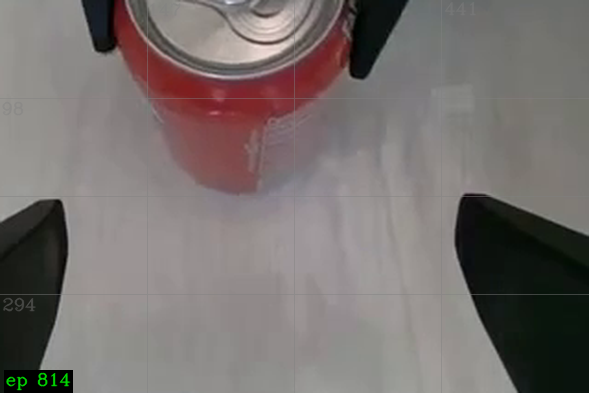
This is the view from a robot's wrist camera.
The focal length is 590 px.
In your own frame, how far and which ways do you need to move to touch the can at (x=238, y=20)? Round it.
0 cm to the left, 3 cm up, 5 cm forward
